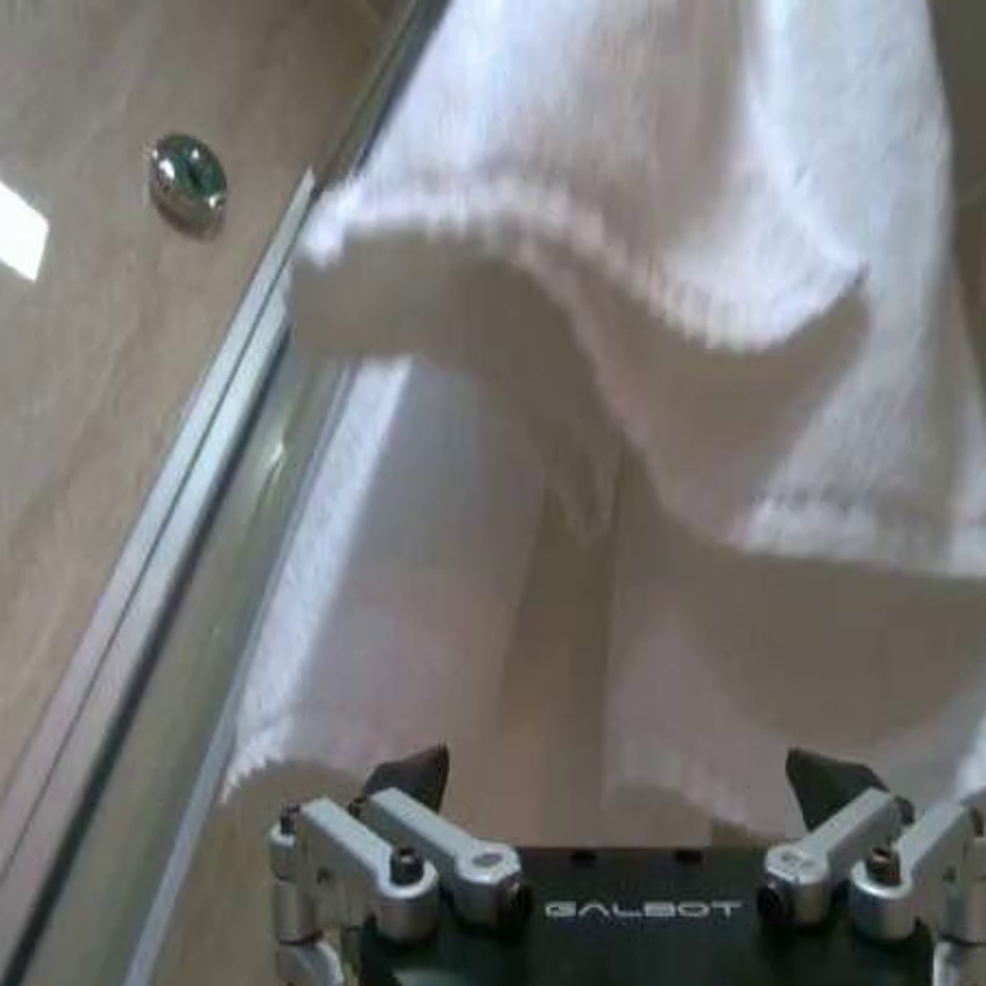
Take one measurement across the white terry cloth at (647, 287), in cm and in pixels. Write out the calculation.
Physical size ≈ 22.7 cm
Opposite edges: (295, 287), (952, 287)
Apparent size = 952 - 295 = 657 px
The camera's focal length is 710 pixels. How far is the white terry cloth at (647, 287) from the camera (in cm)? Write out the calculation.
Distance from the camera = focal length * physical size / apparent size = 710 * 22.7 / 657 = 24.5 cm
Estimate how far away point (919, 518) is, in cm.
23.7
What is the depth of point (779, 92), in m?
0.346
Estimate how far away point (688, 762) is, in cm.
24.9
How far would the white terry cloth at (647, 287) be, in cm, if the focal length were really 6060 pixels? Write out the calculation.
Distance from the camera = focal length * physical size / apparent size = 6060 * 22.7 / 657 = 209.4 cm
